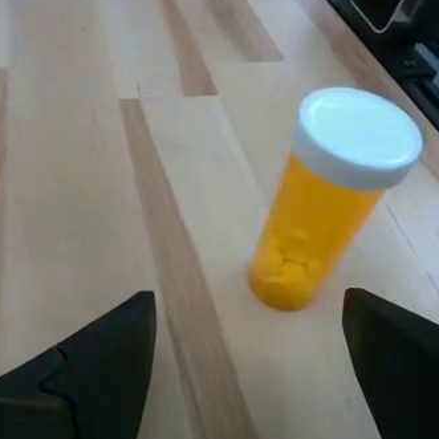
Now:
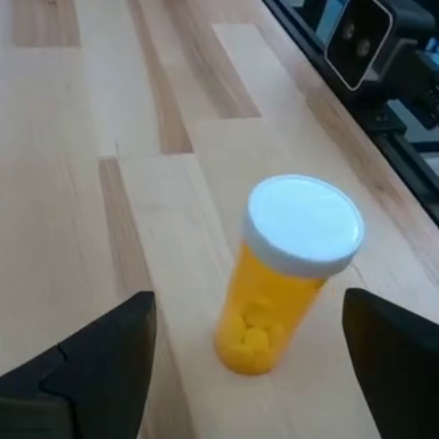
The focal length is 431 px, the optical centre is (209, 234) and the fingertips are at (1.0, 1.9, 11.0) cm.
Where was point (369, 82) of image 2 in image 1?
[398, 24]
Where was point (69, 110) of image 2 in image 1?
[87, 52]
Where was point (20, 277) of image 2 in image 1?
[47, 213]
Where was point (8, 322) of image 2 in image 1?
[37, 258]
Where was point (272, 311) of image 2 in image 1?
[309, 243]
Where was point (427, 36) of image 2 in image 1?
out of view
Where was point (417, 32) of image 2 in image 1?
out of view
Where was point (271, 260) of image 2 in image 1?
[324, 168]
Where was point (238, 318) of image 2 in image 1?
[274, 252]
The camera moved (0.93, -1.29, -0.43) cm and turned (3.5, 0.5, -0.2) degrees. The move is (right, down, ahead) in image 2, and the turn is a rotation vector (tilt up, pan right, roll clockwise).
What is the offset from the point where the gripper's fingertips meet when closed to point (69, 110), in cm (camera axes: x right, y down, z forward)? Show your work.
Match in image 1: (87, 52)
Lens distortion: small
Corrected for the turn = (87, 52) rotated by (-3.5, -0.5, 0.2) degrees = (86, 81)
Disparity in y = 81 − 110 = -29 px
Pixels from centre = 81 − 234 = -153 px
Depth = (focal length × move down − pixels from centre × move ahead) ÷ disparity = (431 × (-1.29) − (-153) × (-0.43)) ÷ (-29) = (-555.99 − 65.79) ÷ (-29) = -621.78 ÷ (-29) = 21.4 cm
Right of the camera = (x − centre x) × depth ÷ focal length = (69 − 209) × 21.4 ÷ 431 = -7.0 cm
Down from the camera = (y − centre y) × depth ÷ focal length = (110 − 234) × 21.4 ÷ 431 = -6.2 cm
Offset = (right, down, depth) − fingertips = (-7.0, -6.2, 21.4) − (1.0, 1.9, 11.0) = (-8.0, -8.1, 10.4) cm
Would the fingertips close on that exact spot? no
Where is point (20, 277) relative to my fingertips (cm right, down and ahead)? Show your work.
Match in image 1: (47, 213)
Lens distortion: small
Corrected for the turn = (47, 213) rotated by (-3.5, -0.5, 0.2) degrees = (43, 239)
Disparity in y = 239 − 277 = -38 px
Pixels from centre = 239 − 234 = 5 px
Depth = (focal length × move down − pixels from centre × move ahead) ÷ disparity = (431 × (-1.29) − 5 × (-0.43)) ÷ (-38) = (-555.99 − (-2.15)) ÷ (-38) = -553.84 ÷ (-38) = 14.6 cm
Right of the camera = (x − centre x) × depth ÷ focal length = (20 − 209) × 14.6 ÷ 431 = -6.4 cm
Down from the camera = (y − centre y) × depth ÷ focal length = (277 − 234) × 14.6 ÷ 431 = 1.5 cm
Offset = (right, down, depth) − fingertips = (-6.4, 1.5, 14.6) − (1.0, 1.9, 11.0) = (-7.4, -0.4, 3.6) cm
Would the fingertips close on that exact spot? no
